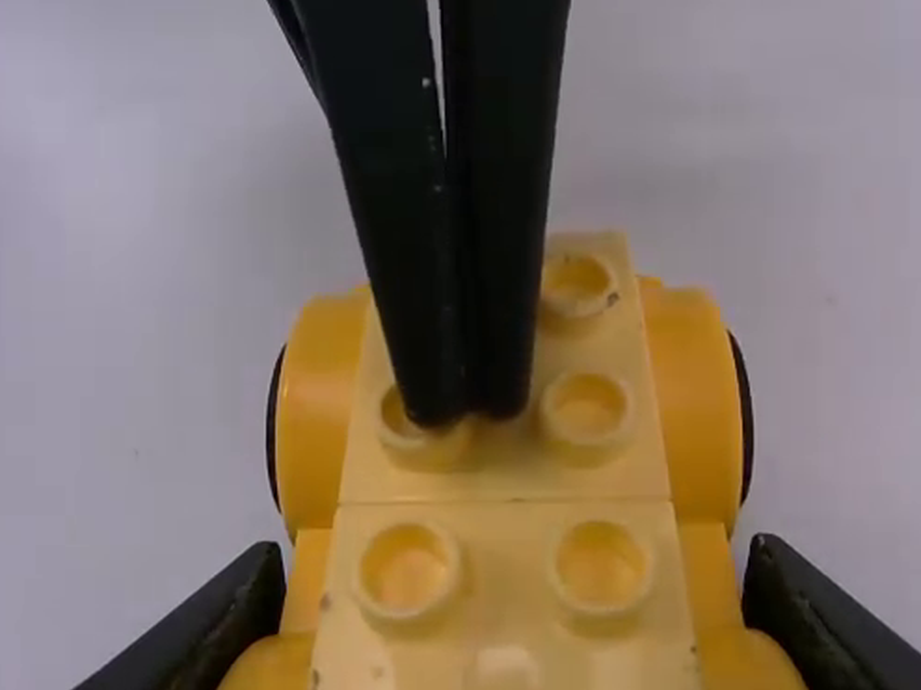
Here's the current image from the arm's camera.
[request] From fingertips to the block at column 493, row 627, what's the distance? (in inches)
[reply] Around 1.3 inches.
